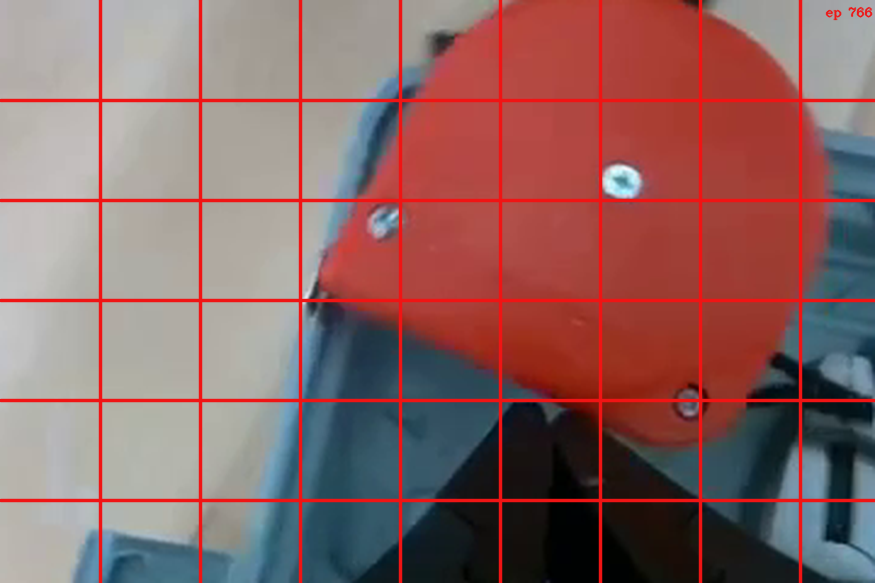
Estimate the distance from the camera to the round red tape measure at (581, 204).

0.105 m

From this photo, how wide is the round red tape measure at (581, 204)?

0.059 m

